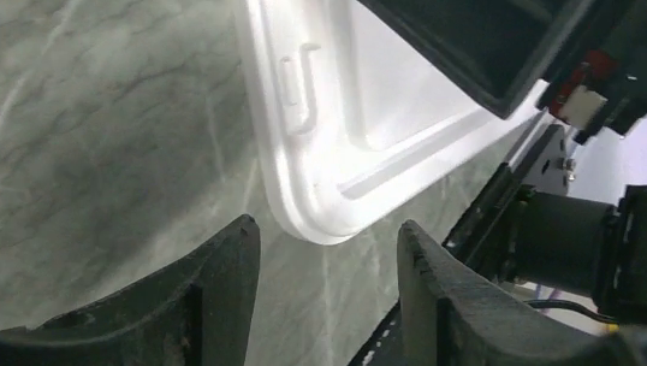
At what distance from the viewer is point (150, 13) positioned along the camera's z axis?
0.506 feet

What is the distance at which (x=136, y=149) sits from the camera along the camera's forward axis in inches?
6.19

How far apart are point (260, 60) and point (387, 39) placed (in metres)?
0.07

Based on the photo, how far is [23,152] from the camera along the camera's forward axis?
0.444 feet

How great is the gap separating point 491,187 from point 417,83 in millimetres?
132

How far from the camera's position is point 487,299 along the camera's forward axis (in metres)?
0.09

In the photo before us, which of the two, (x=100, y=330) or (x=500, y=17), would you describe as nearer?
(x=100, y=330)

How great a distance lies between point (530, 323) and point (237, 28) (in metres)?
0.14

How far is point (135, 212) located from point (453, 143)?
0.16m

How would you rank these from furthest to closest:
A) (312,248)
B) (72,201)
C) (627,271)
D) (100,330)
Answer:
(627,271)
(312,248)
(72,201)
(100,330)

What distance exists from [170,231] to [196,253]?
2.34 inches

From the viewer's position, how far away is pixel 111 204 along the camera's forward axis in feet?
0.51

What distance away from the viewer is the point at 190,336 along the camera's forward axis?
88 millimetres

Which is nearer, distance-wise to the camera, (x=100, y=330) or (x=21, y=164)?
(x=100, y=330)

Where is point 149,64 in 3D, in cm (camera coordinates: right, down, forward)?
(-5.2, -3.5, 15.6)

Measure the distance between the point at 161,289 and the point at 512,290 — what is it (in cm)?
30.5

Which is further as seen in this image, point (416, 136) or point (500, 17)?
point (416, 136)

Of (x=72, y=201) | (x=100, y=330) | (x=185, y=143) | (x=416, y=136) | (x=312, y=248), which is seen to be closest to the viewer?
(x=100, y=330)

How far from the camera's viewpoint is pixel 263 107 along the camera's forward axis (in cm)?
18.2

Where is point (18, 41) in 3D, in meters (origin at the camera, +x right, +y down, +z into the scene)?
(-0.076, -0.035, 0.131)

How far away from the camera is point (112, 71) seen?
0.15 meters

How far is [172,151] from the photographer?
6.54 inches

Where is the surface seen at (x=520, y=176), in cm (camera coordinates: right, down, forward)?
(13.9, -0.5, 36.0)
